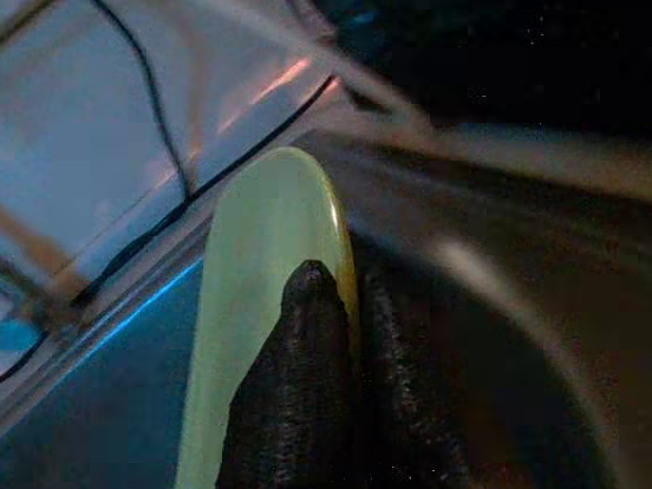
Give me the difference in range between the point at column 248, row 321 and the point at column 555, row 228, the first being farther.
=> About 5.8 centimetres
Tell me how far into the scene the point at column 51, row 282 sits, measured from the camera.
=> About 43.0 centimetres
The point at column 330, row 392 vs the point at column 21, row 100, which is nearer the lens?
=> The point at column 330, row 392
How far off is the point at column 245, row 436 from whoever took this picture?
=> About 6.2 centimetres
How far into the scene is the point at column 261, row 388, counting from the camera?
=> About 6.7 centimetres
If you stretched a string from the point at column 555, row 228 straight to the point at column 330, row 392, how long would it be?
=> About 11.4 centimetres
